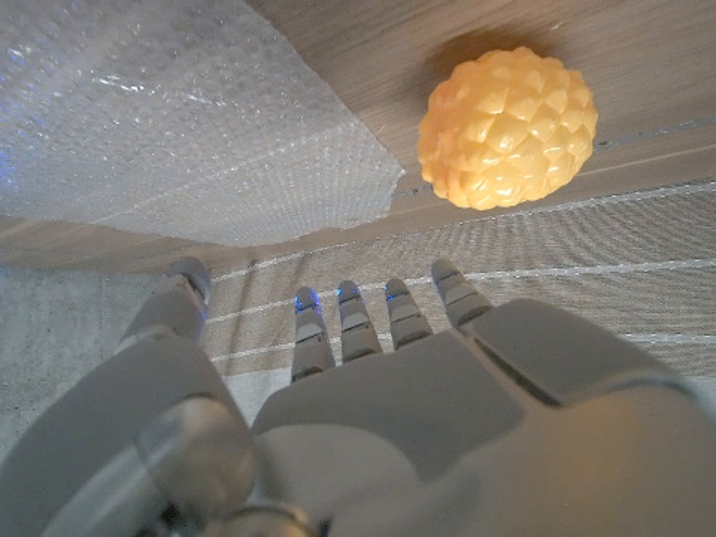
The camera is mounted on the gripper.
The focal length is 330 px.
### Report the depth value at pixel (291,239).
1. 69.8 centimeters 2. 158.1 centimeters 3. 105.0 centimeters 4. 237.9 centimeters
1

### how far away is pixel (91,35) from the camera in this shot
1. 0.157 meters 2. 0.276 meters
1

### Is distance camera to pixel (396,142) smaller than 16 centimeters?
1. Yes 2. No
2

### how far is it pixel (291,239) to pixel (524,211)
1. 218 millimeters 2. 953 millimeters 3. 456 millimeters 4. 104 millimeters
3

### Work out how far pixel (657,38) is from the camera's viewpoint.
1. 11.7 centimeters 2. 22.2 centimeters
2

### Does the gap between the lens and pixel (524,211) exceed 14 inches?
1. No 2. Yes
2

